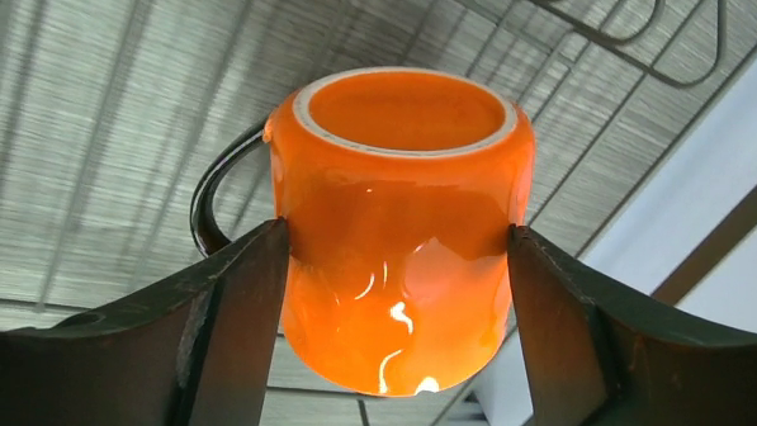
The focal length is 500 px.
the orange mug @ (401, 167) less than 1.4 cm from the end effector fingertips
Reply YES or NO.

NO

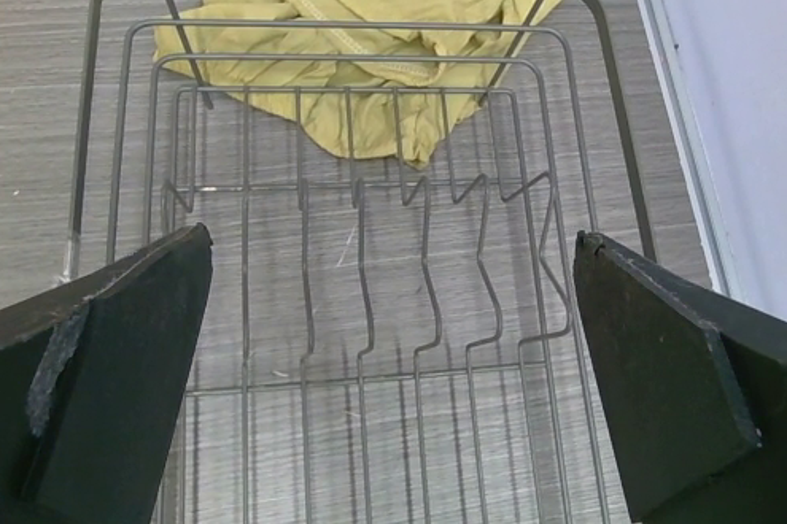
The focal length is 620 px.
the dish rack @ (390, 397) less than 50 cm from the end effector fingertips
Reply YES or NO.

YES

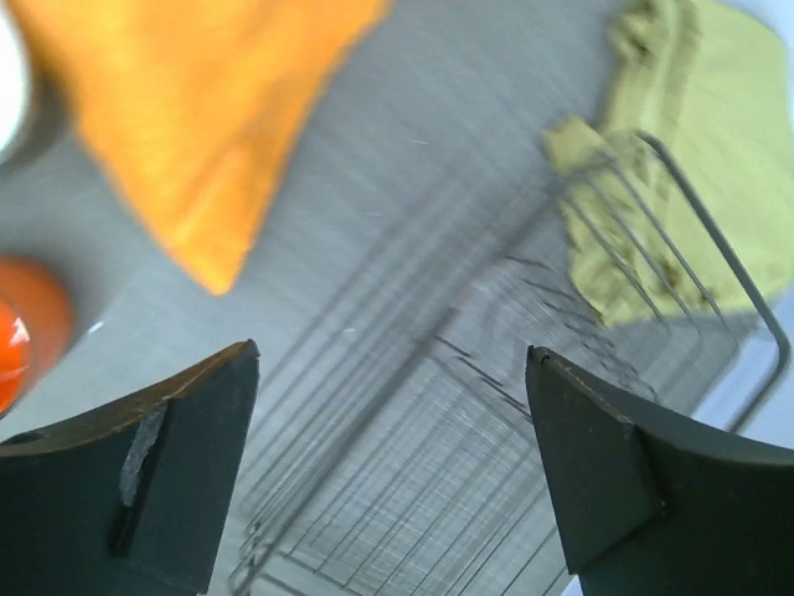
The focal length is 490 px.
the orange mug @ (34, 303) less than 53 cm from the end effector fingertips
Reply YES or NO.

YES

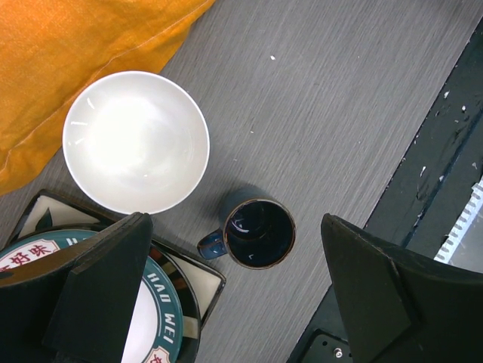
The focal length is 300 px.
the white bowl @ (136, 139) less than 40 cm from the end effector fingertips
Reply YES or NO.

YES

